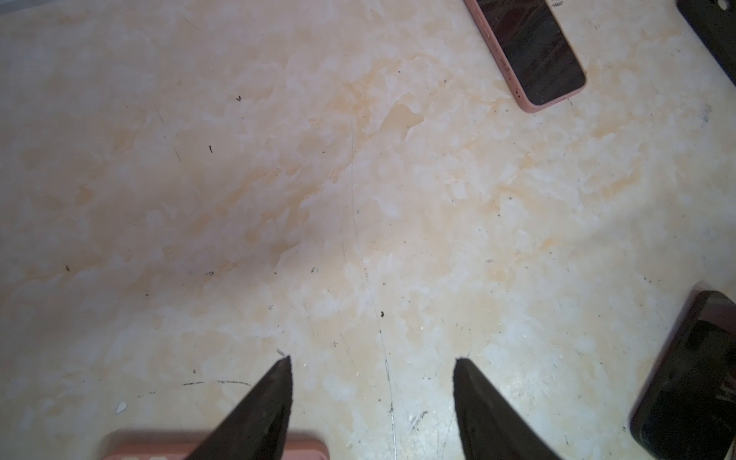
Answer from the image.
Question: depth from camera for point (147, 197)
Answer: It's about 203 millimeters away.

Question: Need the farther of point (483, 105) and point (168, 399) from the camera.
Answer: Probably point (483, 105).

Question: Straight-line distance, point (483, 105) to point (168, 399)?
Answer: That's roughly 340 millimeters.

